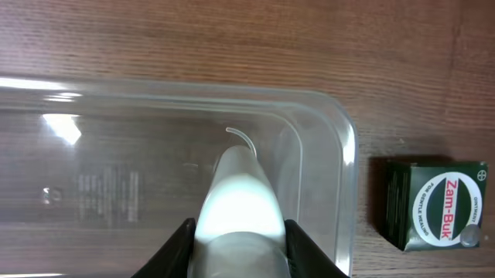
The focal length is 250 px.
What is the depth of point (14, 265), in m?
0.170
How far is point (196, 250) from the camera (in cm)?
8.0
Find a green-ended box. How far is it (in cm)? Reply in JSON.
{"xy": [435, 193], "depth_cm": 17.7}
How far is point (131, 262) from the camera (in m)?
0.180
